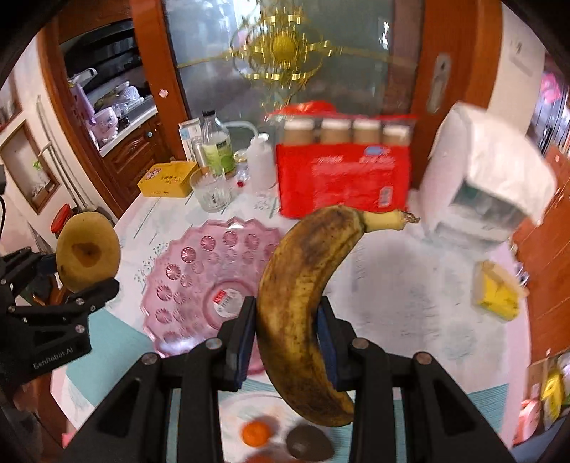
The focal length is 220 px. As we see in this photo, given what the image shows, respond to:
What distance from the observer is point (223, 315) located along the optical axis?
348 mm

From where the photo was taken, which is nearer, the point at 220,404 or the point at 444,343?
the point at 220,404

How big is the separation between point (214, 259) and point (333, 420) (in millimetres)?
347

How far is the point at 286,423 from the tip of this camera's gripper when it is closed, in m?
0.257

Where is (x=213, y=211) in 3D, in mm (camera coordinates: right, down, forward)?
(-171, -79, 493)

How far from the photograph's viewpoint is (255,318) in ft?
0.356

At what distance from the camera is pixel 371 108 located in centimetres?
42.0

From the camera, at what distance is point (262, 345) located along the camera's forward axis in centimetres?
10.4

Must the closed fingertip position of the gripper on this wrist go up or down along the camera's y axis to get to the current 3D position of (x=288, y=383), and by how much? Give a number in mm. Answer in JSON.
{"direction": "down", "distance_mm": 35}

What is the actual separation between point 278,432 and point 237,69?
75.2 centimetres

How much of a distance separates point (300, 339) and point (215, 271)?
0.323 meters

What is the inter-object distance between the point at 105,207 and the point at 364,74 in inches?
61.22

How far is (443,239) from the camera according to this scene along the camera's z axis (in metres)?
0.401

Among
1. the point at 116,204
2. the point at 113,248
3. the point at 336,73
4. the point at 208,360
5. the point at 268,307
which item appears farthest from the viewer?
the point at 116,204

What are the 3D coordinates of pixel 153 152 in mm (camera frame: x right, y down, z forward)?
(-984, -691, 1296)

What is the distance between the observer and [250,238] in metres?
0.386

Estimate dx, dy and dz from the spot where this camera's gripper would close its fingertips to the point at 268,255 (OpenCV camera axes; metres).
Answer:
(-0.031, -0.018, 0.245)

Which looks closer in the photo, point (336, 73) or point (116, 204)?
point (336, 73)

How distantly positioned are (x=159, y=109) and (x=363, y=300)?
0.759 meters

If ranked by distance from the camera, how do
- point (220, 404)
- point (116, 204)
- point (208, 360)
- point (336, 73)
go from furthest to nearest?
point (116, 204)
point (336, 73)
point (220, 404)
point (208, 360)

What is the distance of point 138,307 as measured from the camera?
0.359m

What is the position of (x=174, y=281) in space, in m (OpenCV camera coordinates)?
(-0.199, 0.066, 0.351)

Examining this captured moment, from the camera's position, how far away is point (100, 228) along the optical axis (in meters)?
0.129

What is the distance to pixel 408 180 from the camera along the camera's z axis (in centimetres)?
39.4

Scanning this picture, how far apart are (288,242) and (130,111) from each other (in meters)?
1.650

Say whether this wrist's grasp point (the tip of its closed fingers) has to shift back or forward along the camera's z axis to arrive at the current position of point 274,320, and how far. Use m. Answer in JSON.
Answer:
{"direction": "back", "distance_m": 0.027}

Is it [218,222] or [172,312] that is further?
[218,222]
